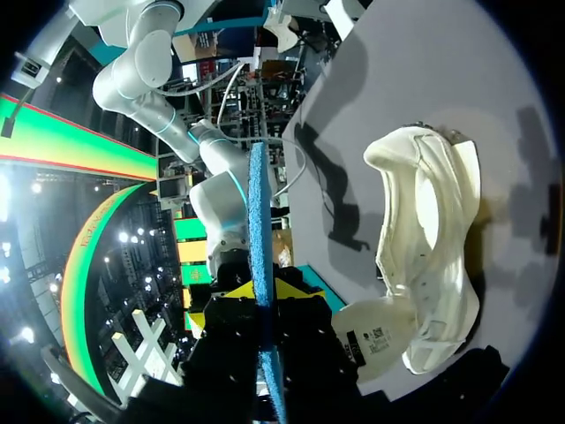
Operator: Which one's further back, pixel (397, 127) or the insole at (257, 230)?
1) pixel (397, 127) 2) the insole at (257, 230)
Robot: 1)
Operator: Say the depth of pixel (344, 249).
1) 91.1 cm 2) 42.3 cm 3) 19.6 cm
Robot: 2)
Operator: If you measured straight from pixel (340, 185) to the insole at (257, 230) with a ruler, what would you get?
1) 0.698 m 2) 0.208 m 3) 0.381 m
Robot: 3)
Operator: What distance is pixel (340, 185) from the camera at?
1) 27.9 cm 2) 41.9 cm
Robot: 2)
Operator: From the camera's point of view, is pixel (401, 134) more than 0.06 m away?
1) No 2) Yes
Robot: 2)
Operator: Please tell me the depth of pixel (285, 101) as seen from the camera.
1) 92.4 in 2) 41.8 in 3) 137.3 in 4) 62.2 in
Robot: 1)
